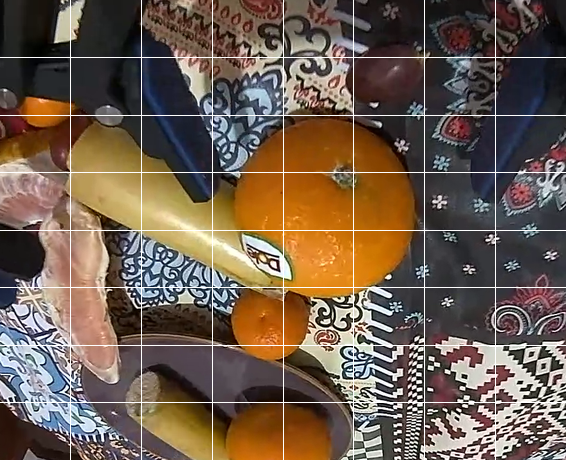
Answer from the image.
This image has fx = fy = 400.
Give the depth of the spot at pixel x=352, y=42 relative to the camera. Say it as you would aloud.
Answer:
Twelve centimetres
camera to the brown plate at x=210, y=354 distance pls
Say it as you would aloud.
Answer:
Twenty-one centimetres
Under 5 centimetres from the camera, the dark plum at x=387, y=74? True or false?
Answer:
False
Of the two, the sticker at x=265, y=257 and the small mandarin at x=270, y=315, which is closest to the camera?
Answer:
The sticker
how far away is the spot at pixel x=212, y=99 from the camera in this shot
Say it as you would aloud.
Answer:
Fifteen centimetres
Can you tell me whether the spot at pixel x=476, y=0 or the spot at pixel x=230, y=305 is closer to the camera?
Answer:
The spot at pixel x=476, y=0
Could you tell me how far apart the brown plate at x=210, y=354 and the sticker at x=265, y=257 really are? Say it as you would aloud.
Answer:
Eleven centimetres
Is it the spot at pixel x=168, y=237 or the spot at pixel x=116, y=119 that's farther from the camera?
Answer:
The spot at pixel x=168, y=237
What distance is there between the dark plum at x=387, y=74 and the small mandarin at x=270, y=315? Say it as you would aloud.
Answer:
Eleven centimetres
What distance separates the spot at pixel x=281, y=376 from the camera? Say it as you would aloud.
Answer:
Twenty-one centimetres
